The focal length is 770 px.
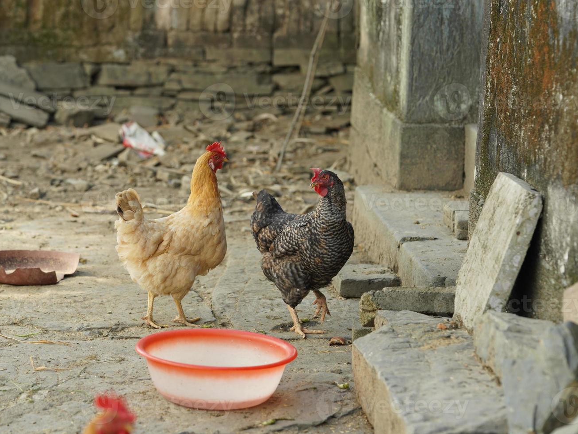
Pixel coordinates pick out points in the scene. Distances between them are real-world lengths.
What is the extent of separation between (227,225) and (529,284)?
3792mm

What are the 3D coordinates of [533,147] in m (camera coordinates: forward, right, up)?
(3.07, 0.99, 0.28)

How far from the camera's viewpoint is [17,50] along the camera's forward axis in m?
9.61

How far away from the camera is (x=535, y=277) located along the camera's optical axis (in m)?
2.98

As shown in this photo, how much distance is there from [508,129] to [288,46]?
261 inches

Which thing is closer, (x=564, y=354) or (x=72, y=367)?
(x=564, y=354)

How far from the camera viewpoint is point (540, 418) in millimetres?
2248

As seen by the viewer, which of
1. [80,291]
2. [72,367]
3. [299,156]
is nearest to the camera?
[72,367]

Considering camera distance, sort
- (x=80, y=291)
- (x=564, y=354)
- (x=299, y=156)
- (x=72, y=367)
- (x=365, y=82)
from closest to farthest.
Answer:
(x=564, y=354), (x=72, y=367), (x=80, y=291), (x=365, y=82), (x=299, y=156)

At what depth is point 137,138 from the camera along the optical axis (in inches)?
347

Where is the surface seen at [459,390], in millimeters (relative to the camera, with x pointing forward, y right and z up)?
(2553, 570, -580)

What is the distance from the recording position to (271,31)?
9.70 meters

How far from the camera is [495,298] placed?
2911 millimetres

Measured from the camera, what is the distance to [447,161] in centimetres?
561

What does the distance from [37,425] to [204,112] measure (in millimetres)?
7277

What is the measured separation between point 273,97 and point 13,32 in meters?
3.31

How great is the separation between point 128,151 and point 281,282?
4751 mm

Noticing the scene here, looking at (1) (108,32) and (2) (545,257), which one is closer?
(2) (545,257)

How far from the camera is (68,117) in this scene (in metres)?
9.43

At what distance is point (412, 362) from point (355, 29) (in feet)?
20.9

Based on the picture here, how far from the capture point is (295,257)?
413cm

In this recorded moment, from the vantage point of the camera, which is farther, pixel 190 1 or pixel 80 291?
pixel 190 1

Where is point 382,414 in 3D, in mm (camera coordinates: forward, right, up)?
(2692, 329, -696)
